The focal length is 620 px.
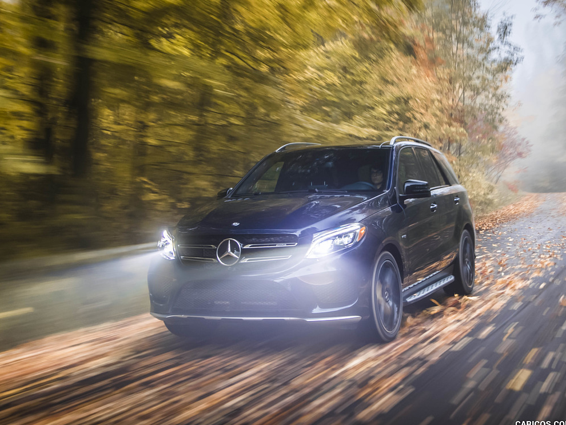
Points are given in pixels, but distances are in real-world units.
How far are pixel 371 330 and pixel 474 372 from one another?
0.91 m

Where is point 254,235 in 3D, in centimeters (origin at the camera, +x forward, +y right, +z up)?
(485, -23, -18)

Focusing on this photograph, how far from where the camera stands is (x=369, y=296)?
487 centimetres

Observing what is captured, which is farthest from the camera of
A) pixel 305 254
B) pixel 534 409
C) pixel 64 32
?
pixel 64 32

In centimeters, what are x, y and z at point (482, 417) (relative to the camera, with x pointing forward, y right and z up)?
(350, 113, -116)

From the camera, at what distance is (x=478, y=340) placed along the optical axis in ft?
17.2

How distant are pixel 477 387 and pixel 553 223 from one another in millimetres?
17868

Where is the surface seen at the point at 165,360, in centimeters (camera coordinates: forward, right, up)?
(500, -94, -119)

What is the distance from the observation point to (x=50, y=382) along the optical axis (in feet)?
14.9

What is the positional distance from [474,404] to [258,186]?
3.40m

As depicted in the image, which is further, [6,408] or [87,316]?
[87,316]

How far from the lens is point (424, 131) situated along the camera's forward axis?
18.0 m

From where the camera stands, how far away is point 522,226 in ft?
64.0

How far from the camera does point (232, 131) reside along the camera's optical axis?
8338 mm

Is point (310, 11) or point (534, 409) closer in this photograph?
point (534, 409)

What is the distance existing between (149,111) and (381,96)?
26.8 ft

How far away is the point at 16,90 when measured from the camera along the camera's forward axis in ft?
19.7

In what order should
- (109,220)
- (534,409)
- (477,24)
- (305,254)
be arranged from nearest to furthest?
(534,409) → (305,254) → (109,220) → (477,24)

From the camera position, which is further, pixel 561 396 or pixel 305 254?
pixel 305 254

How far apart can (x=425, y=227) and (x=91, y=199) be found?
363 cm

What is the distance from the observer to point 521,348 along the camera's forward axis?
16.2 ft

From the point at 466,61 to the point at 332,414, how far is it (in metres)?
21.3

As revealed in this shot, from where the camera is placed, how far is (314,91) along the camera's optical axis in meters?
10.7
